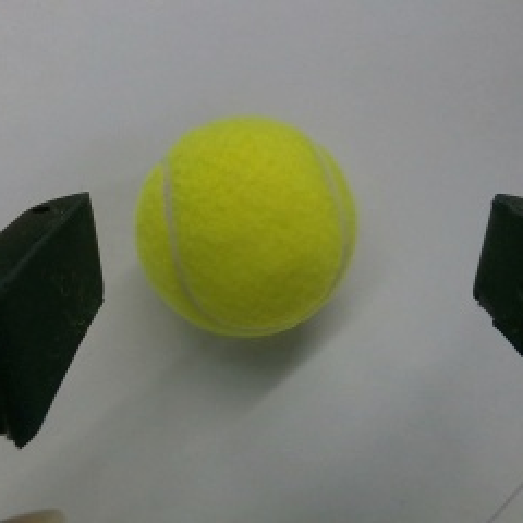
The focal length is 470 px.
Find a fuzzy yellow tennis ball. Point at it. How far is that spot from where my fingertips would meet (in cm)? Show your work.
Where the fingertips would meet: at (280, 241), depth ≈ 10.8 cm
Fuzzy yellow tennis ball: at (245, 203), depth ≈ 11.7 cm
Forward = object depth − fingertip depth = 11.7 − 10.8 = 0.9 cm
Right of the fingertips ≈ -0.8 cm
Down from the fingertips ≈ -1.0 cm
Total distance = √(forward² + right² + down²) = √(0.9² + (-0.8)² + (-1.0)²) = 1.6 cm
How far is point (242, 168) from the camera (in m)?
0.119
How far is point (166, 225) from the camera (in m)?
0.125
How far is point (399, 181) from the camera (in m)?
0.204
